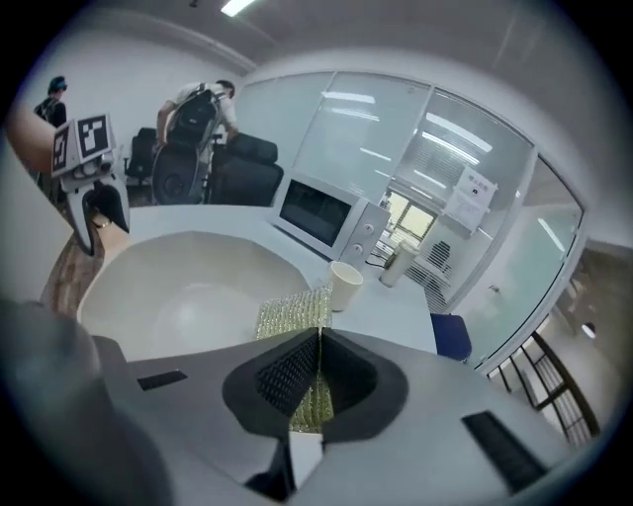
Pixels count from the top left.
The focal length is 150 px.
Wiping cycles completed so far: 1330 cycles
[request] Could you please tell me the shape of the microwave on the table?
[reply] Rectangular box
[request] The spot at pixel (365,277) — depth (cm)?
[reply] 56.4 centimetres
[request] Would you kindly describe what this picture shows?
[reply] A fisheye view from a gripper shows its dark jaws holding a shiny, yellowish-green cloth-like item over a white table with a large basin, a cup and a microwave, with people, chairs and glass partitions in the background.
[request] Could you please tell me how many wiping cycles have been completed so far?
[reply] So far, 1330 cycles have been completed.
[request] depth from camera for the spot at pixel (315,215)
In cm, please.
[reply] 52.6 centimetres
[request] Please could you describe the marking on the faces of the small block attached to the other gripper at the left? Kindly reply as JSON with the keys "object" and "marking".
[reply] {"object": "block on the left gripper", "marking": "black and white square marker pattern"}
